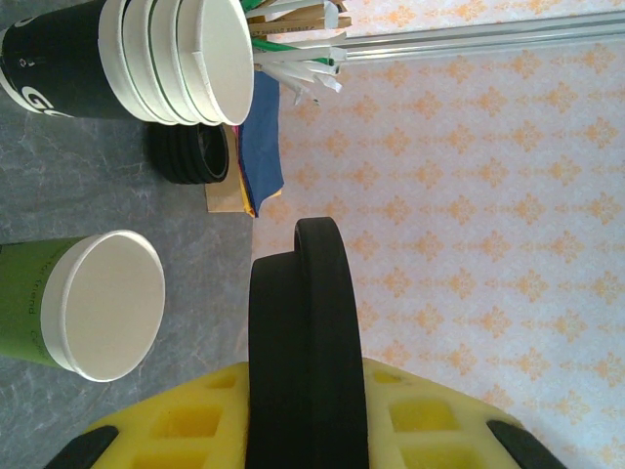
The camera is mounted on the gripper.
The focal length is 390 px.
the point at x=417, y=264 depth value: 75.3 centimetres
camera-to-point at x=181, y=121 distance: 26.1 centimetres
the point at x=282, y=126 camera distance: 83.5 centimetres
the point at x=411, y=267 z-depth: 75.5 centimetres
